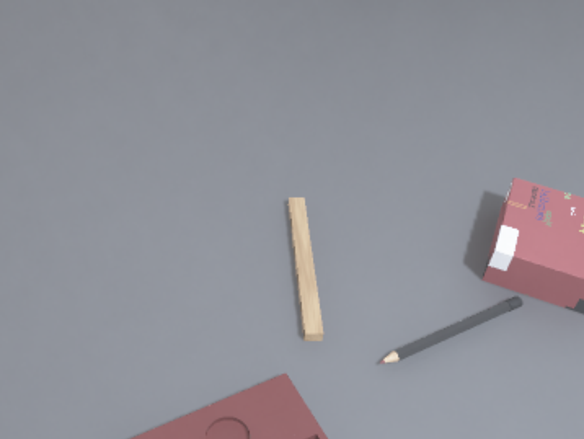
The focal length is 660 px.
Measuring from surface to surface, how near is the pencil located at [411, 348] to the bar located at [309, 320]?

around 1.7 inches

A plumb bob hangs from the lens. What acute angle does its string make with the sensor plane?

around 43 degrees

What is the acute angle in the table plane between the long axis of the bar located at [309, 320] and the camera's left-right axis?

around 85 degrees

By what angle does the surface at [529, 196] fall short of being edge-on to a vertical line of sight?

around 90 degrees

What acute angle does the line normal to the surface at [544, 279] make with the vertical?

around 90 degrees

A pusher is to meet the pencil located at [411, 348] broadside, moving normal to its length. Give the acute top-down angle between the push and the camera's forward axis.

around 30 degrees

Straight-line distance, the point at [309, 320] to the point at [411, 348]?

around 3.0 inches

